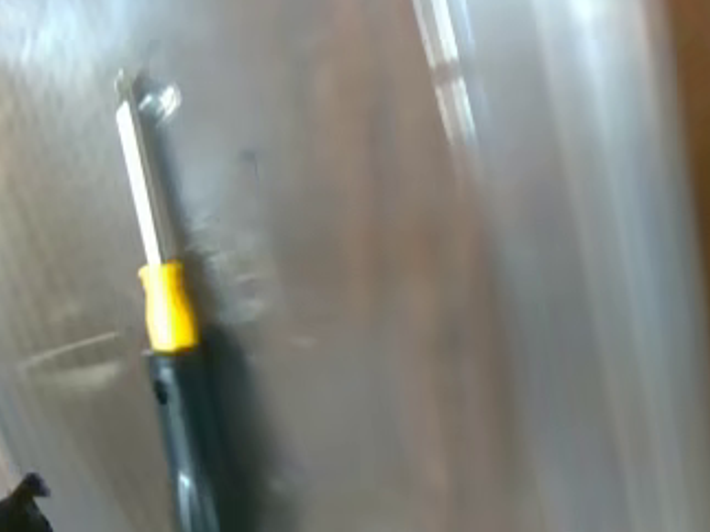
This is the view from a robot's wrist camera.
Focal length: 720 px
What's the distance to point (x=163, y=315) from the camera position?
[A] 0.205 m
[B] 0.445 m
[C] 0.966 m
A
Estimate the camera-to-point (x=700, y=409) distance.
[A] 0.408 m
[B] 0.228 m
B
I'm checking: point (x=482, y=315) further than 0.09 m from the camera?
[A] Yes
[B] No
A
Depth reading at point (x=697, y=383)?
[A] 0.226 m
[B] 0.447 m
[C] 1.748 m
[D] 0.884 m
A
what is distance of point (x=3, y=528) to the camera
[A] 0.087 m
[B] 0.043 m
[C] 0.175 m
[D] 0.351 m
A
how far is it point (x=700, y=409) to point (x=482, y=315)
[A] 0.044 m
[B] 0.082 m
B
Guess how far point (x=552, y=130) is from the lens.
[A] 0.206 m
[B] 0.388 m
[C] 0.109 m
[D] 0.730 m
A
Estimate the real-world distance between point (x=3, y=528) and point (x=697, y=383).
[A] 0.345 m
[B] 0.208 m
B
